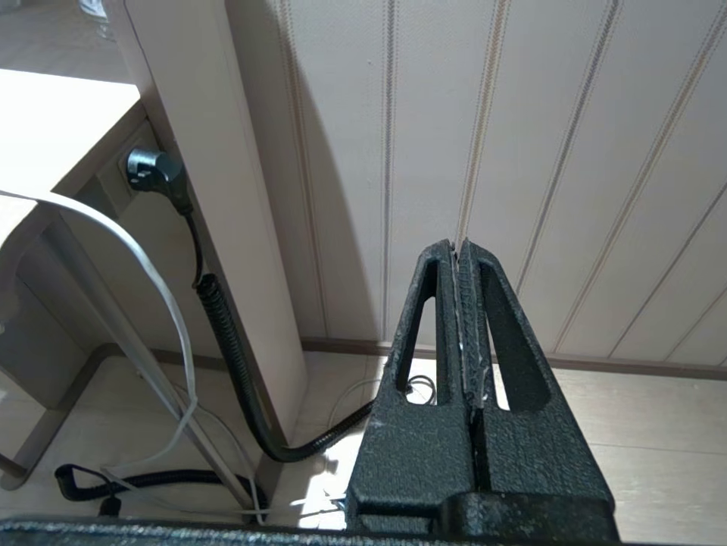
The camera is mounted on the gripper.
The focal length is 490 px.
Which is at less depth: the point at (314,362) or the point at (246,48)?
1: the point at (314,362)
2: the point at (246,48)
2: the point at (246,48)
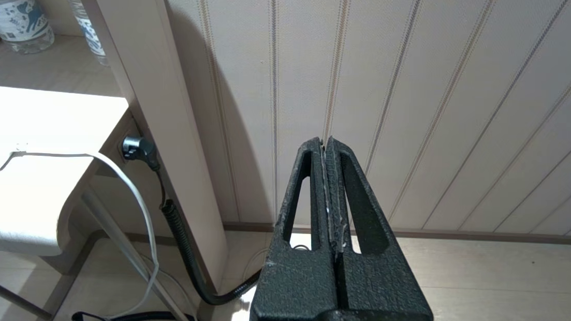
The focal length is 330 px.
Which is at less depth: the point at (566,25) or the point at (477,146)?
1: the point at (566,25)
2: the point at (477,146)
1: the point at (566,25)
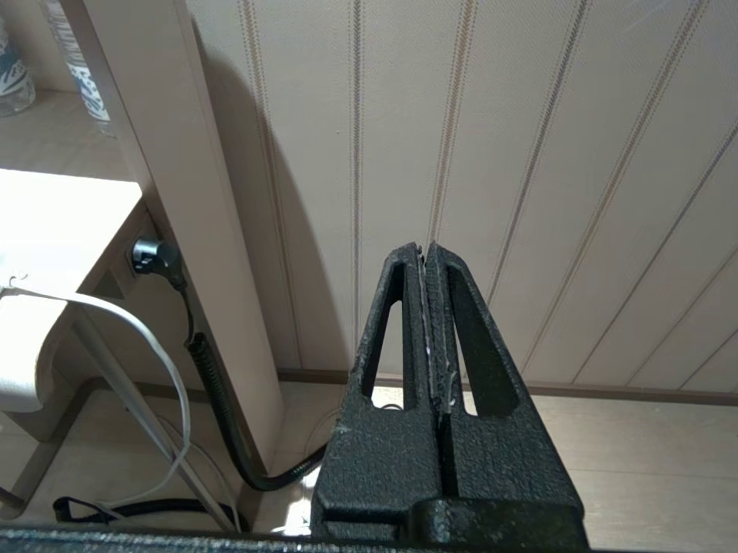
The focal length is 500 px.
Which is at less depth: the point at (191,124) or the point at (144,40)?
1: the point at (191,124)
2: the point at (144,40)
2: the point at (144,40)
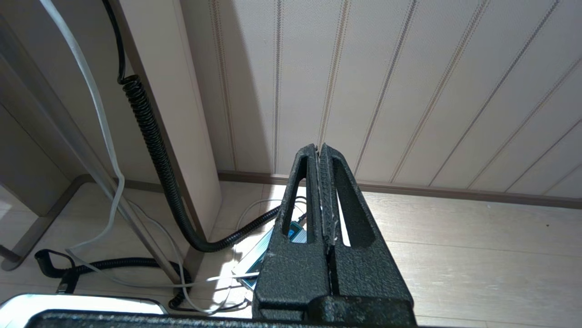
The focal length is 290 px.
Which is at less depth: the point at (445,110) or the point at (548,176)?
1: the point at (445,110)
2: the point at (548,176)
1: the point at (445,110)
